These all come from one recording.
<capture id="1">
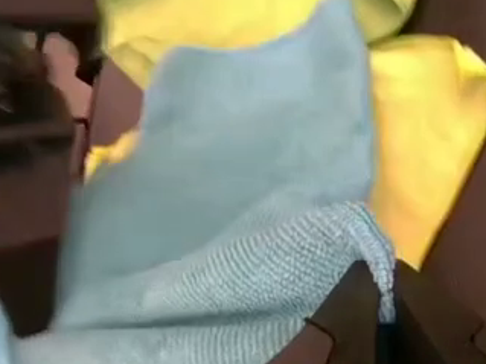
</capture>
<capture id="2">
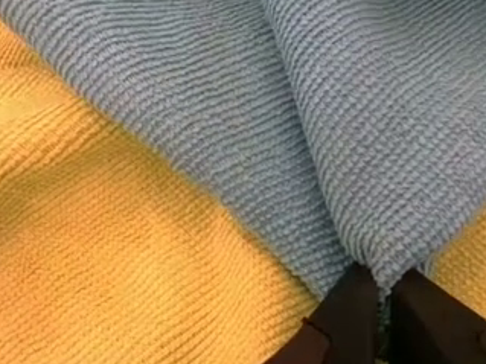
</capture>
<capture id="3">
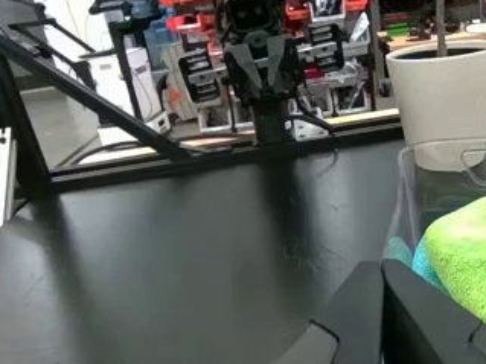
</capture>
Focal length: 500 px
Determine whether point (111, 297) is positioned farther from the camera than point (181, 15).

Nope.

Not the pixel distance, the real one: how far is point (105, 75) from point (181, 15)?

1571 millimetres.

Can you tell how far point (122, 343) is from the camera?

392 millimetres.

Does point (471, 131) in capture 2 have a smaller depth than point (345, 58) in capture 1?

Yep.

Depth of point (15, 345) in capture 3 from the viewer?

421 millimetres.

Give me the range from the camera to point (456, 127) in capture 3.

530 millimetres.

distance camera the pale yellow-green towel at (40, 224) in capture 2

132 millimetres.

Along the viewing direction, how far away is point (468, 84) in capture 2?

108 millimetres.

